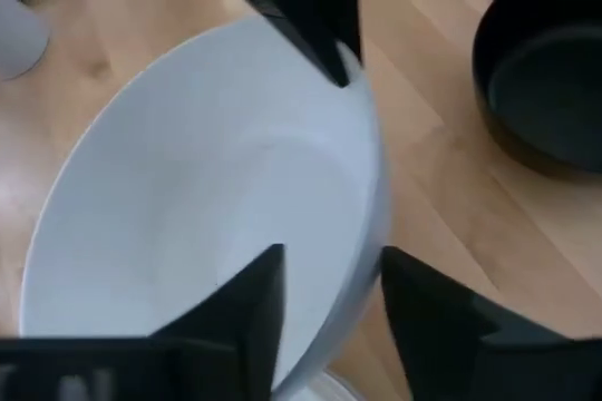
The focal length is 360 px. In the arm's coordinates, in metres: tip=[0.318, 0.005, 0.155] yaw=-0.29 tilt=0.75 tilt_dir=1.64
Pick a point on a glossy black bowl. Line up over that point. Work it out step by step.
Glossy black bowl: pixel (567, 55)
Where the gripper would land: (393, 299)
Error right in the image ≈ 0.144 m
Error up in the image ≈ 0.176 m
Image right, in the arm's axes = (cos(yaw), sin(yaw)) = (cos(-0.29), sin(-0.29)) = (0.958, -0.286)
Image up, in the arm's axes = (-sin(yaw), cos(yaw)) = (0.286, 0.958)
Move = error right × image right + error up × image up = 0.144 × (0.958, -0.286) + 0.176 × (0.286, 0.958) = (0.188, 0.127) m
Goal = tip + move = (0.318, 0.005) + (0.188, 0.127) = (0.506, 0.132) m
Length of the move = √(0.188² + 0.127²) = 0.227 m
Already lined up (within 0.02 m)? 0.227 ≥ 0.02, so no
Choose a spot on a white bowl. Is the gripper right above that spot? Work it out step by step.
White bowl: pixel (225, 162)
Where the gripper would land: (393, 299)
Error right in the image ≈ -0.073 m
Error up in the image ≈ 0.066 m
Image right, in the arm's axes = (cos(yaw), sin(yaw)) = (cos(-0.29), sin(-0.29)) = (0.958, -0.286)
Image up, in the arm's axes = (-sin(yaw), cos(yaw)) = (0.286, 0.958)
Move = error right × image right + error up × image up = -0.073 × (0.958, -0.286) + 0.066 × (0.286, 0.958) = (-0.051, 0.084) m
Goal = tip + move = (0.318, 0.005) + (-0.051, 0.084) = (0.267, 0.089) m
Length of the move = √((-0.051)² + 0.084²) = 0.098 m
Lined up (within 0.02 m)? 0.098 ≥ 0.02, so no
